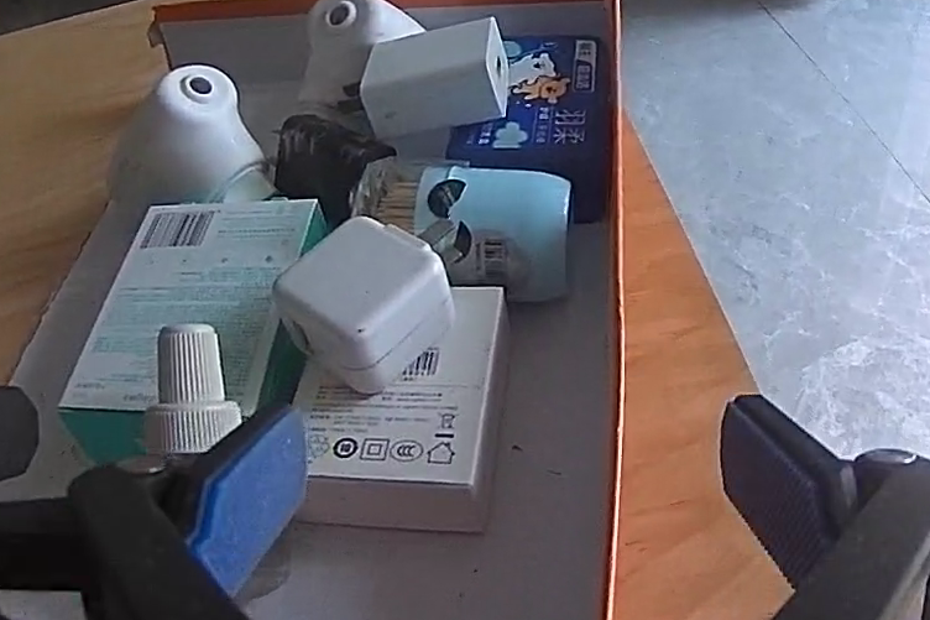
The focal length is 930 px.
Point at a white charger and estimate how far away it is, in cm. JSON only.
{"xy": [365, 302], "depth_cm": 24.6}
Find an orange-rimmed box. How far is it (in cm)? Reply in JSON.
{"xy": [522, 593], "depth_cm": 22.3}
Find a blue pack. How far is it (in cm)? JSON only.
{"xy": [557, 124], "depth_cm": 33.4}
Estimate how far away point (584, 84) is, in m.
0.352
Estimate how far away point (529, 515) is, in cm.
24.0
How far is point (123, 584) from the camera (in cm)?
6.8
